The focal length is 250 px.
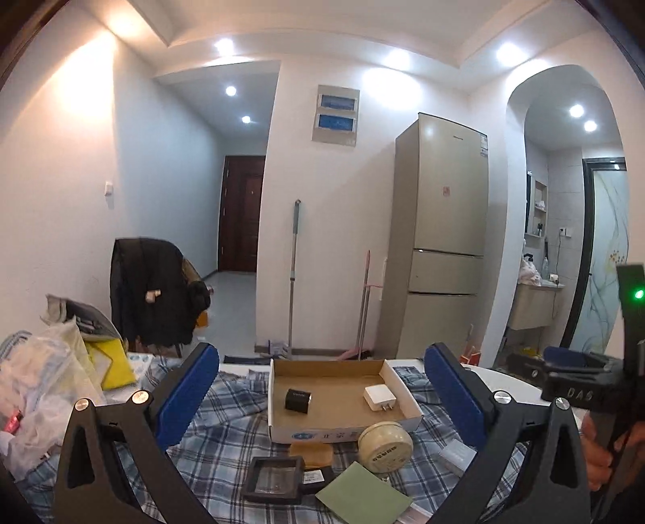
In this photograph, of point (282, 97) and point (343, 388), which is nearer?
point (343, 388)

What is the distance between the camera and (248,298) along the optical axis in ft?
9.99

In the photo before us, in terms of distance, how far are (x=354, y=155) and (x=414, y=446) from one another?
68.61 inches

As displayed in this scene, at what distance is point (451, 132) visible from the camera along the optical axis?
115.8cm

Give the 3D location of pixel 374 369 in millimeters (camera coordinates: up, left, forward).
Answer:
(-205, -110, 489)

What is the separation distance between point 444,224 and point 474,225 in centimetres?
23.1

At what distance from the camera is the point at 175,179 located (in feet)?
7.83

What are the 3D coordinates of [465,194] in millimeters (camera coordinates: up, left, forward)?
(462, -849, 1238)

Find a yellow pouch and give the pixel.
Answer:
(113, 363)

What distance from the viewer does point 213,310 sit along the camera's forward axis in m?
2.55

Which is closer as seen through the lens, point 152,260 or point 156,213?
point 152,260

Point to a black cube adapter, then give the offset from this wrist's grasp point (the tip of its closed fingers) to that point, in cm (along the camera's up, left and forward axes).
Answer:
[297,400], offset (-17.3, 4.0, 23.3)

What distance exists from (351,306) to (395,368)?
1.30 m

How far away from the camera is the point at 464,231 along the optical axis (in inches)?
50.52

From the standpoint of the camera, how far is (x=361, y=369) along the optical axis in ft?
1.59

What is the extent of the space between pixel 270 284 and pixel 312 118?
1261 mm

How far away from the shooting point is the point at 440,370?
90 millimetres

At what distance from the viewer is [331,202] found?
1.70 meters

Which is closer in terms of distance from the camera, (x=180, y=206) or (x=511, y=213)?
(x=511, y=213)

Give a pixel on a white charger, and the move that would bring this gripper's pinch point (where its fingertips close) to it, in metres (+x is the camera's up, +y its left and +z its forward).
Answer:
[379, 398], offset (-0.188, -0.101, 0.259)
